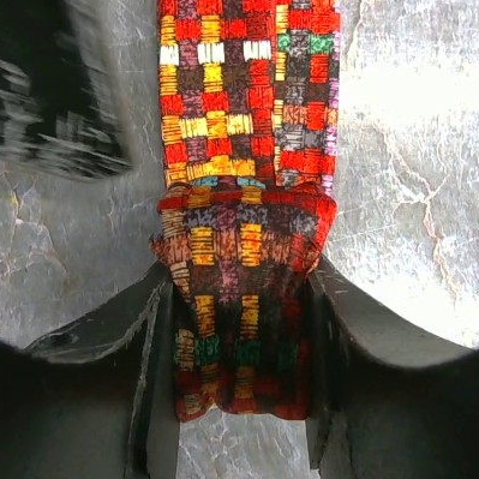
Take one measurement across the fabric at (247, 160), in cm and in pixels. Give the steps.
Physical size ≈ 5.3 cm
Edges: (164, 160), (334, 162)
Size in pixels = sqrt((334 - 164)^2 + (162 - 160)^2) = 170 px
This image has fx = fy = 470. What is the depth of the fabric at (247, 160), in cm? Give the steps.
Depth = focal length * physical size / size in pixels = 470 * 5.3 / 170 = 14.7 cm
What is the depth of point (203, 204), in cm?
11.5
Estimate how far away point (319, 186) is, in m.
0.147
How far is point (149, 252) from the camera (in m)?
0.155
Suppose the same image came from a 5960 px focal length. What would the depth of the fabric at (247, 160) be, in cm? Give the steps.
Depth = focal length * physical size / size in pixels = 5960 * 5.3 / 170 = 185.8 cm
